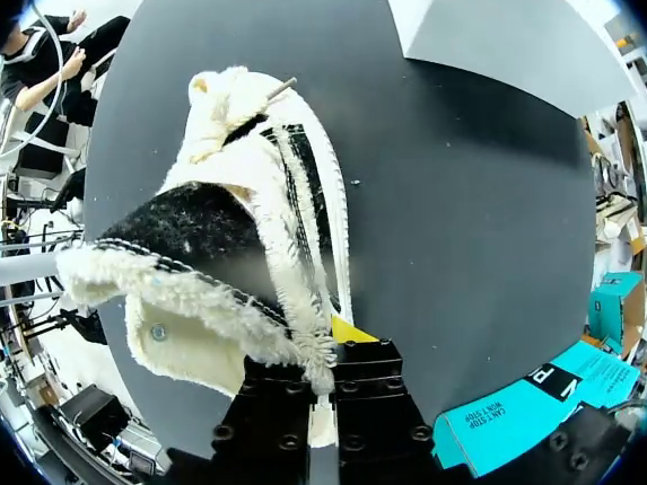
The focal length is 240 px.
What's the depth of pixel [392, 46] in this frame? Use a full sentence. The distance between the camera and pixel [392, 46] comes out to 0.155 m.
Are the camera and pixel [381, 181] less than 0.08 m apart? no
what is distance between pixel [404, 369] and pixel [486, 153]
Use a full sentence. Pixel [404, 369] and pixel [486, 153] are 0.202 m apart.
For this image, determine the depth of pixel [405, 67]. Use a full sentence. The estimated depth of pixel [405, 67] from the camera is 0.157 m.
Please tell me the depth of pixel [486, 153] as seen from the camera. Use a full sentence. Pixel [486, 153] is at a depth of 0.162 m.
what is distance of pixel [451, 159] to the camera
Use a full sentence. Seen from the camera, pixel [451, 159] lies at a depth of 0.164 m.
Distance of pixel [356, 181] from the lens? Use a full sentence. The distance from the camera to pixel [356, 181] is 0.167 m.
